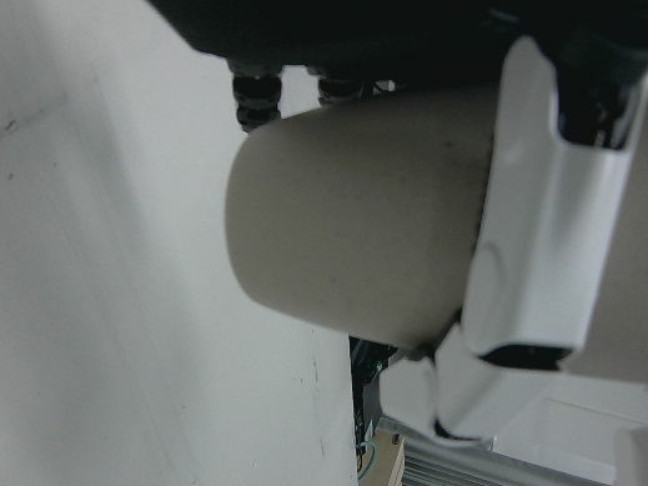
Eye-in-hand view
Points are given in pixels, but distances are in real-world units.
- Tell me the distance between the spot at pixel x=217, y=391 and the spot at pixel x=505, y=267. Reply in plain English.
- The actual distance between the spot at pixel x=217, y=391 and the spot at pixel x=505, y=267 is close to 52.6 centimetres.
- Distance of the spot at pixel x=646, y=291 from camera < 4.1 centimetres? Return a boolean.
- False
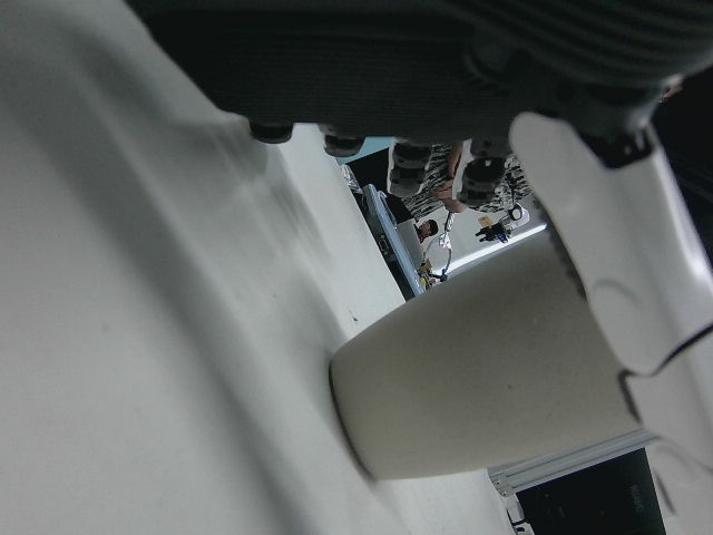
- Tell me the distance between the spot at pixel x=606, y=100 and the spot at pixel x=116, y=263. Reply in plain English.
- The actual distance between the spot at pixel x=606, y=100 and the spot at pixel x=116, y=263 is close to 8.5 centimetres.
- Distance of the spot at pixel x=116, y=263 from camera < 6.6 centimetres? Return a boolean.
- False
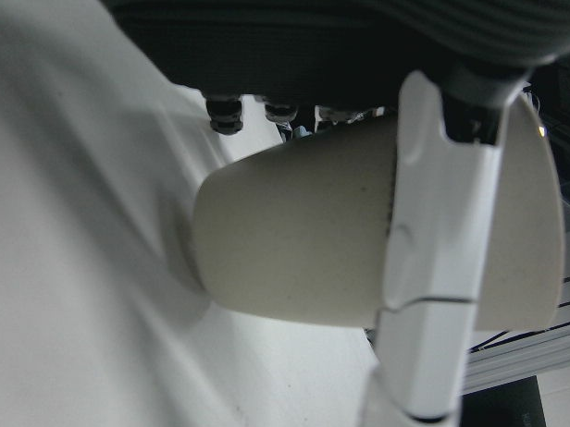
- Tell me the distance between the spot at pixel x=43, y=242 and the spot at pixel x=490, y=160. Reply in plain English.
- The actual distance between the spot at pixel x=43, y=242 and the spot at pixel x=490, y=160 is close to 9.2 centimetres.
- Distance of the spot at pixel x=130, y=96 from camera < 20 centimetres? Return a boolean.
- True
